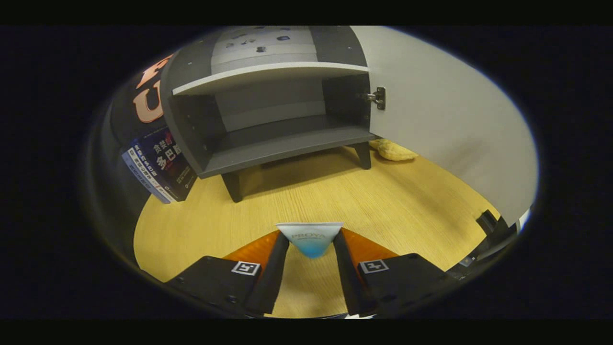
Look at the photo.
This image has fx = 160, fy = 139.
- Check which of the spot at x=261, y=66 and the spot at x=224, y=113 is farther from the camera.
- That would be the spot at x=224, y=113.
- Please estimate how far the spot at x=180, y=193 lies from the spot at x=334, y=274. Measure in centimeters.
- The distance is about 46.4 centimetres.
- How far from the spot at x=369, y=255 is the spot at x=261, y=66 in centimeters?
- Around 34.6 centimetres, point to point.
